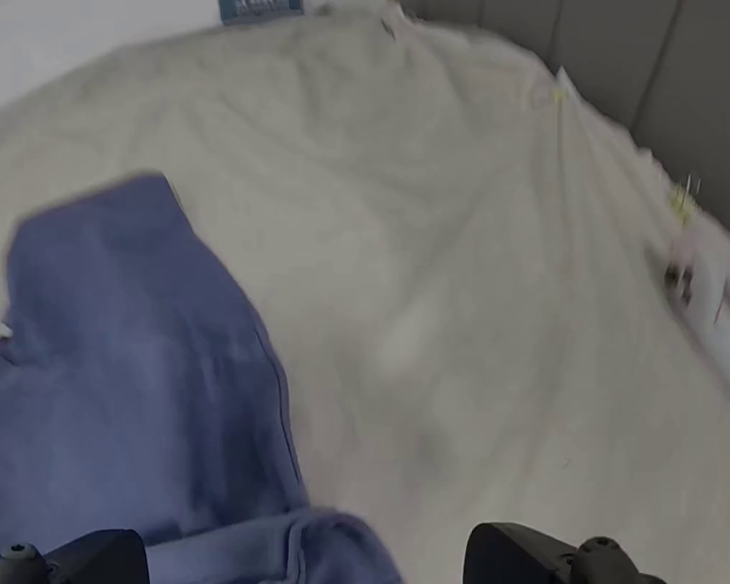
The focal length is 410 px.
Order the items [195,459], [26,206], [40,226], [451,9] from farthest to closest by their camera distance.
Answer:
[451,9] → [26,206] → [40,226] → [195,459]

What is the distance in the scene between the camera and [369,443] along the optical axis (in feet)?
0.63

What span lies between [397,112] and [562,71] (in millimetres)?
241

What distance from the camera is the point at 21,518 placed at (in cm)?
13.8

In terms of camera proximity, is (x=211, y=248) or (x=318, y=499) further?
(x=211, y=248)

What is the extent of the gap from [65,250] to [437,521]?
26.9 cm

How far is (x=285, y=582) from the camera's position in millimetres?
133

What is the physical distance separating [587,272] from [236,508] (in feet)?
0.86

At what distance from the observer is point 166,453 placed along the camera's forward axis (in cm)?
16.1

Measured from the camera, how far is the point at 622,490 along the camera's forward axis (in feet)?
0.60

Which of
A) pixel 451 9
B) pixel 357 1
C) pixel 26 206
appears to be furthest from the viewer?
pixel 357 1

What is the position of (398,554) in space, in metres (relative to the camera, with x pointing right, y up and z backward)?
(0.018, -0.119, -0.162)

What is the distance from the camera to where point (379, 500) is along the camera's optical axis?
0.579 feet

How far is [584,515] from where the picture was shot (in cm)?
17.5

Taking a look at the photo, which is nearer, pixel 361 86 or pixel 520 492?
pixel 520 492

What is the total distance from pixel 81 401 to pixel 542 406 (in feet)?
0.83

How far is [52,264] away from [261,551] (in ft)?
0.70

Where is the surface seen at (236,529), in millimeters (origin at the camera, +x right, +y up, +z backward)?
(-52, -97, -143)

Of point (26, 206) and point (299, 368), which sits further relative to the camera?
point (26, 206)

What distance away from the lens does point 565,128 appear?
14.73 inches

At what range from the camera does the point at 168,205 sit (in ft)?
0.89

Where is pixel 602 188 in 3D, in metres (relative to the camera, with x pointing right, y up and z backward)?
(0.208, 0.094, -0.320)

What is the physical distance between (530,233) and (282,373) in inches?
7.79
